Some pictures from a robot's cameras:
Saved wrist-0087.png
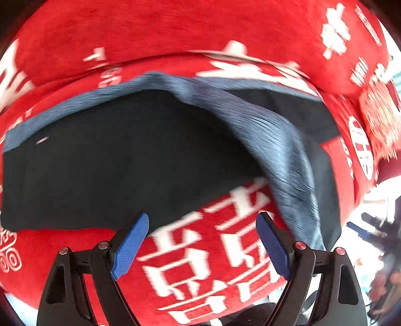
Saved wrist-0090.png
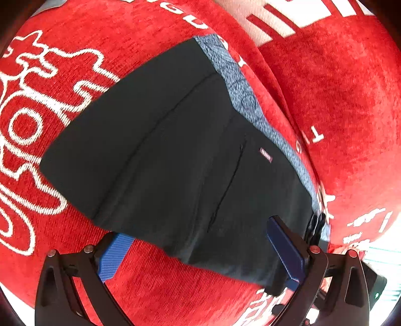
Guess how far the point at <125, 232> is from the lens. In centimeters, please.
It's about 8.5 cm away.
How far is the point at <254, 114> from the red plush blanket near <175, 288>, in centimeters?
It comes to 20.8 cm.
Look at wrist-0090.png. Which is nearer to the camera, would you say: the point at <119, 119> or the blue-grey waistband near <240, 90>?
The point at <119, 119> sits closer.
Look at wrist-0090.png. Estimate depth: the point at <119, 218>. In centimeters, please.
Somewhere near 8.4 cm.
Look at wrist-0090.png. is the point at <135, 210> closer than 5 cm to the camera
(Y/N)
N
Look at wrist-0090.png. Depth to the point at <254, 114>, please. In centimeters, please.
Roughly 16.6 cm from the viewpoint.
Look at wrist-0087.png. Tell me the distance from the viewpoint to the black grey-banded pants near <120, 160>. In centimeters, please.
16.1 cm or so.
